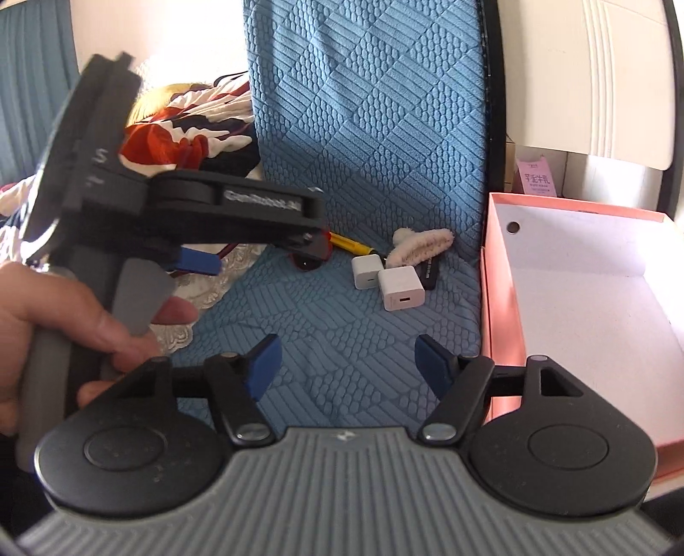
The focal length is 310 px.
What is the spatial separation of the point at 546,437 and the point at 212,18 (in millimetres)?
1913

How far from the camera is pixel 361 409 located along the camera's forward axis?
0.280m

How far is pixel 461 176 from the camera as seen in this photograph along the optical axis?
40.1 centimetres

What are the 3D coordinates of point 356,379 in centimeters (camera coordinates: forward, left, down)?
(31.0, -0.9, 12.2)

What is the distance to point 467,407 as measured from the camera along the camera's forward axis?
6.3 cm

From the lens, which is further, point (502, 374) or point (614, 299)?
point (614, 299)

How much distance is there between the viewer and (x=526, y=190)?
1.122m

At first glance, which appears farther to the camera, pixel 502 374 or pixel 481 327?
pixel 481 327

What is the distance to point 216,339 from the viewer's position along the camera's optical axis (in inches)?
14.74

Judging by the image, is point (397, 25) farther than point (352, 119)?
No

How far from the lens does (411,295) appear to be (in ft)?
1.255

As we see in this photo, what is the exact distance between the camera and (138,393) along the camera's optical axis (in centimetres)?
6.6

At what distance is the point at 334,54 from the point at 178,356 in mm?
458

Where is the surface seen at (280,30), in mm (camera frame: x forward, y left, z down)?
(379, 102, -352)

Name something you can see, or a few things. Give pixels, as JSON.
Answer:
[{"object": "open pink box", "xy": [500, 300]}]

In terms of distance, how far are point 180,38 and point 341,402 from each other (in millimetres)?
1975

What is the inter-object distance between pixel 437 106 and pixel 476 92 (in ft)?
0.190

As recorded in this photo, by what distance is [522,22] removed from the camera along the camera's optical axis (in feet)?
0.874
